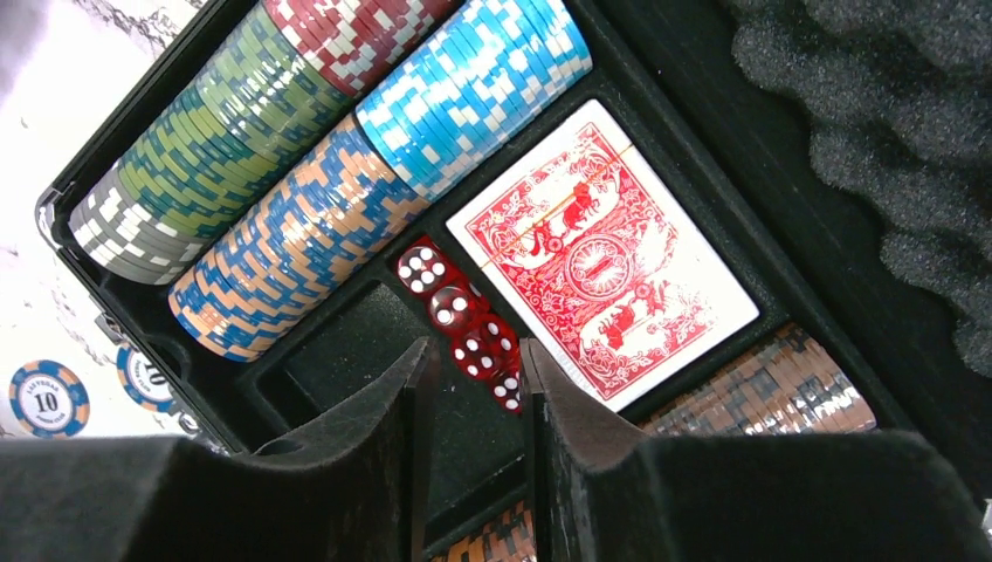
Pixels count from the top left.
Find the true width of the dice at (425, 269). Around 1.6 centimeters, I'd say.
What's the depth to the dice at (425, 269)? The depth is 17.7 centimeters.
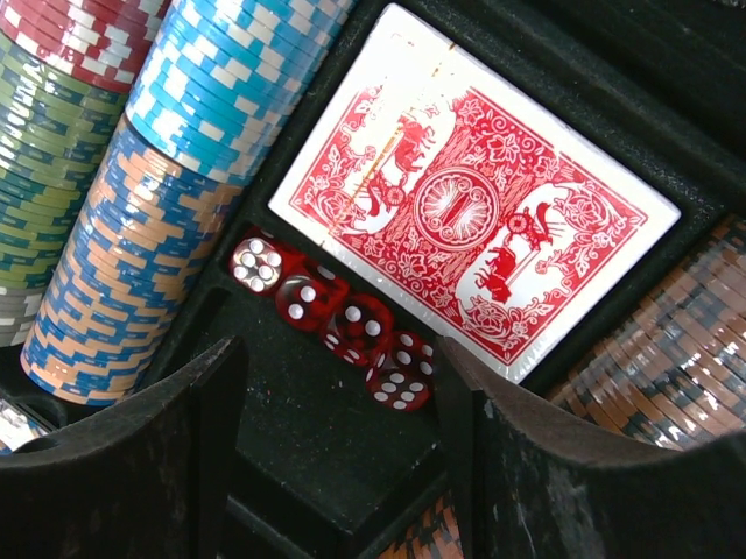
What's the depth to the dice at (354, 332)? The depth is 15.3 centimeters.
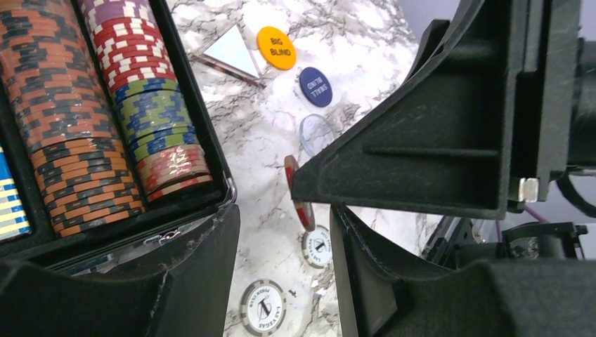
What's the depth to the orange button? The depth is 31.6 centimeters.
